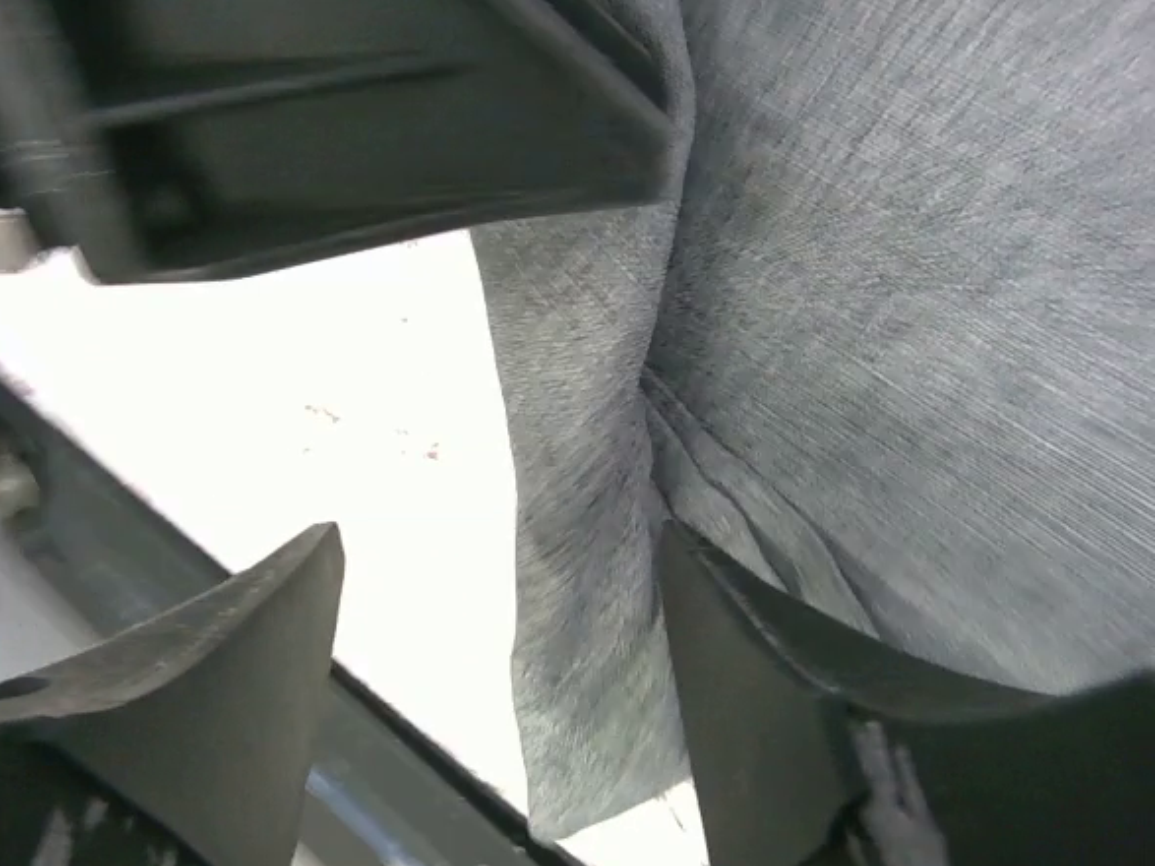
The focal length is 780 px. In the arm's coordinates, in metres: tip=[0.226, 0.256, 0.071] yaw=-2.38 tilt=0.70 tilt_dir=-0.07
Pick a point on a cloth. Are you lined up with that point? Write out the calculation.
Cloth: at (864, 355)
Where the gripper would land if it went straight down: (565, 487)
Gap right in the picture ≈ 0.054 m
Gap up in the picture ≈ 0.030 m
Picture right, in the arm's axes = (cos(yaw), sin(yaw)) = (cos(-2.38), sin(-2.38)) = (-0.724, -0.690)
Picture up, in the arm's axes = (-sin(yaw), cos(yaw)) = (0.690, -0.724)
Move = gap right · picture right + gap up · picture up = 0.054 · (-0.724, -0.690) + 0.030 · (0.690, -0.724) = (-0.018, -0.059) m
Goal = tip + move = (0.226, 0.256) + (-0.018, -0.059) = (0.208, 0.197) m
Distance to move = √((-0.018)² + (-0.059)²) = 0.062 m
Lined up (within 0.02 m)? 0.062 ≥ 0.02, so no
